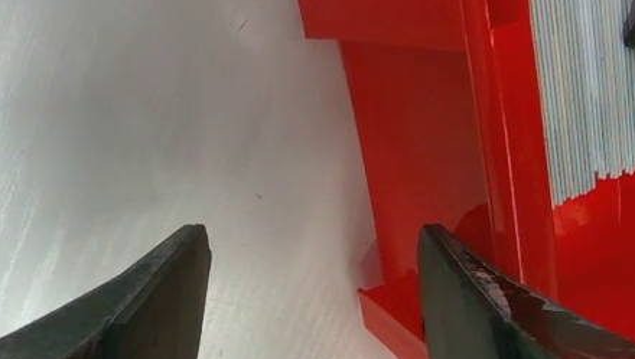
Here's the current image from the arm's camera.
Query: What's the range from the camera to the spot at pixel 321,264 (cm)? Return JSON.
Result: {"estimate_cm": 18.5}
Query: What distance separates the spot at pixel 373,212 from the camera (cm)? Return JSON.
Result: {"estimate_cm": 18.7}
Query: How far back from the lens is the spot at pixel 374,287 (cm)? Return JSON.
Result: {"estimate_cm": 19.4}
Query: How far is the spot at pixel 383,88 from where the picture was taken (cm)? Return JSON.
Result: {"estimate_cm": 15.3}
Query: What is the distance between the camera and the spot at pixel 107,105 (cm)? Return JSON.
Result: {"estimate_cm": 15.1}
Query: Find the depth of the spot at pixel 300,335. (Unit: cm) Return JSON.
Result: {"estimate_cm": 18.7}
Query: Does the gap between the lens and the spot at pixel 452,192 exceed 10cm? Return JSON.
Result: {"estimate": true}
